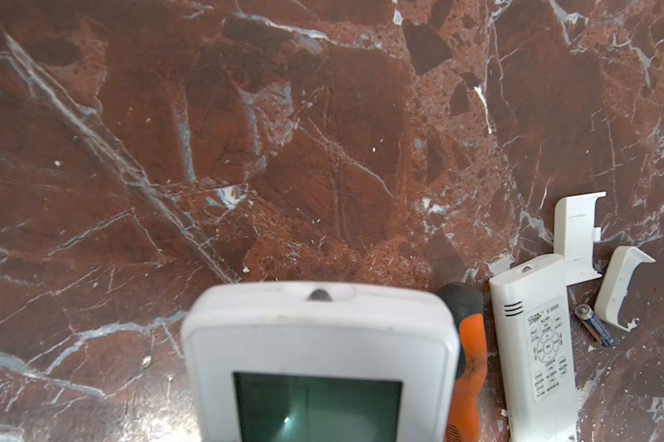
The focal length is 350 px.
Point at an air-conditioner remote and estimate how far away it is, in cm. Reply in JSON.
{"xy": [317, 368], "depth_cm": 7.0}
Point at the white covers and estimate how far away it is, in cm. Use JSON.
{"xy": [618, 285], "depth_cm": 26.2}
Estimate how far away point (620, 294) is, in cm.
27.1
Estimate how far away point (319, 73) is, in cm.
16.9
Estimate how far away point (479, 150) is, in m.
0.209
